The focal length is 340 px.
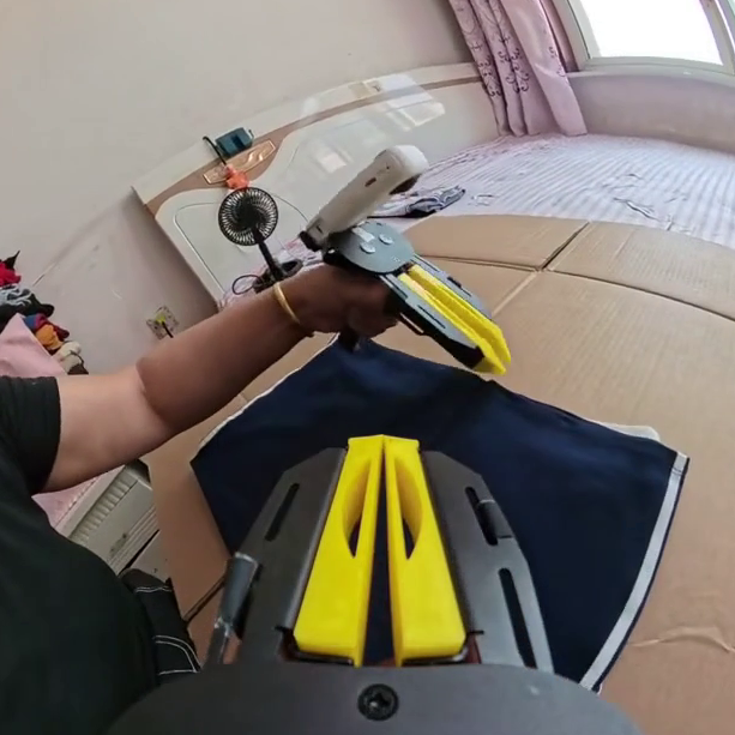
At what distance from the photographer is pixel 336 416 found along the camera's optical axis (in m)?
0.682

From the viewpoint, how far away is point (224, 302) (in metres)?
2.076

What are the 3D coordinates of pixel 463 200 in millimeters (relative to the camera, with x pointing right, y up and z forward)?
(531, 980, 1834)

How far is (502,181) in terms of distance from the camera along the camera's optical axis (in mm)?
1889

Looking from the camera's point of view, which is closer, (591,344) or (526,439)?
(526,439)

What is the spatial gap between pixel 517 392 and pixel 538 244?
67.0cm

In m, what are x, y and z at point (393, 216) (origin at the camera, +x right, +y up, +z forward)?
(0.149, 0.916, 1.981)

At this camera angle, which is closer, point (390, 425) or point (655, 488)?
point (655, 488)

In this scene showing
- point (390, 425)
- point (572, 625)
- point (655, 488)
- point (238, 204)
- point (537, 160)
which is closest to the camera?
point (572, 625)

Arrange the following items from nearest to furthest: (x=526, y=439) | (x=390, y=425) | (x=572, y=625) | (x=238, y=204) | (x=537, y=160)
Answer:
(x=572, y=625) < (x=526, y=439) < (x=390, y=425) < (x=238, y=204) < (x=537, y=160)

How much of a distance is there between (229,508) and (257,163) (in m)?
2.332

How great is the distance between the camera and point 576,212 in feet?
4.043

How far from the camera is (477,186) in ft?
6.459

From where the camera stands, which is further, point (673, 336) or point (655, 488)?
point (673, 336)

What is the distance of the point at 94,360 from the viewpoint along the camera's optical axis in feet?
6.841

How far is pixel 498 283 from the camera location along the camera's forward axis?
89.5 centimetres

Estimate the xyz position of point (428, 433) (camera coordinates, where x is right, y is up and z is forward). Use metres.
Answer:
(0.098, -0.103, 0.529)

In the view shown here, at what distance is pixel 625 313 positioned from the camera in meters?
0.610

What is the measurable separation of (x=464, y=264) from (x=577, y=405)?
0.693 meters

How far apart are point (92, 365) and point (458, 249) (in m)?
2.553

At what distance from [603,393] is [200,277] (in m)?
2.334

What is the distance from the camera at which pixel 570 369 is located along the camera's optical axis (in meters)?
0.563

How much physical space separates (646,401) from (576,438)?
0.177 m
